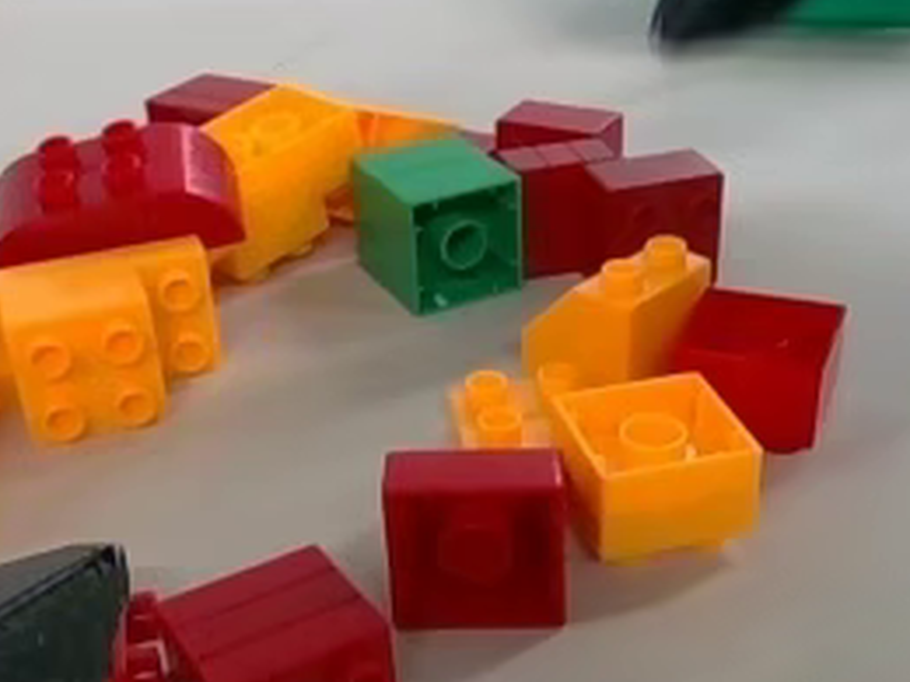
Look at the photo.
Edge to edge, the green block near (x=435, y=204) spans 0.043 metres.
